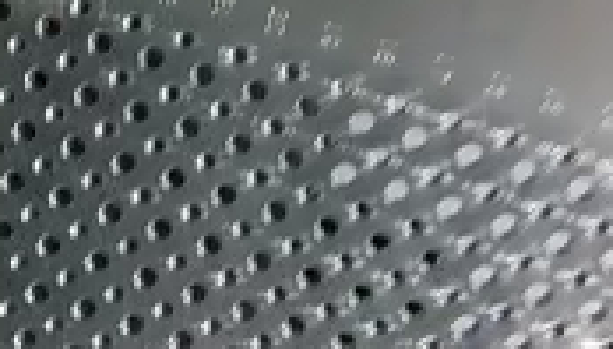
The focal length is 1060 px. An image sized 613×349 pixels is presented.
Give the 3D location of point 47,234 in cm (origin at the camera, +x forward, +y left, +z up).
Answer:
(40.1, 10.0, -2.3)

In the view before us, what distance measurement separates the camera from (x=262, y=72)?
38.5 cm

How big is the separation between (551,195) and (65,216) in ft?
0.586

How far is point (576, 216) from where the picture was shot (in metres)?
0.387

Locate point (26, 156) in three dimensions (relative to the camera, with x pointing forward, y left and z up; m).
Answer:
(0.396, 0.106, 0.007)

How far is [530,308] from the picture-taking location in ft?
1.293

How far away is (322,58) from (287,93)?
0.018 meters

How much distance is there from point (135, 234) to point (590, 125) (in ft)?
0.549

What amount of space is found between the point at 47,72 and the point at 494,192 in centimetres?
16.9

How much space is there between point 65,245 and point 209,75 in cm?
8.6

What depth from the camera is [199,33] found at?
1.261ft

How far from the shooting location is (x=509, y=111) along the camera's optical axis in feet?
1.254

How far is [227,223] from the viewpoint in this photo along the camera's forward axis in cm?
39.6

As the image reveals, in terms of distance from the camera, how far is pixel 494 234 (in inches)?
15.37

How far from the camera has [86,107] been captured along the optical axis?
0.392 meters

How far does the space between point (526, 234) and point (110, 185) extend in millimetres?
153

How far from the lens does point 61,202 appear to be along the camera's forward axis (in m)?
0.401

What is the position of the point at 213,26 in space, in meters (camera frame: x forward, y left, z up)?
(0.383, 0.034, 0.053)
